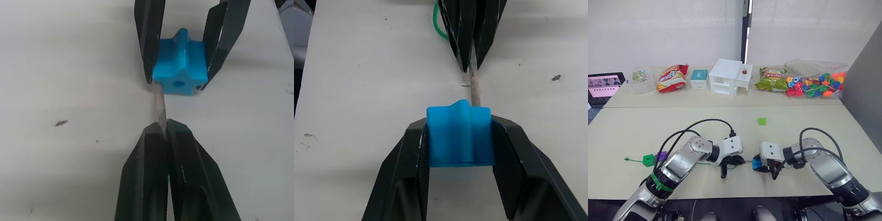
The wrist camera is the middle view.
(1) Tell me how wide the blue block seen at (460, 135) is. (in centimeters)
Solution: About 2.9 centimeters.
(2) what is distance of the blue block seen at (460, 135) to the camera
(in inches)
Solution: About 3.1 inches.
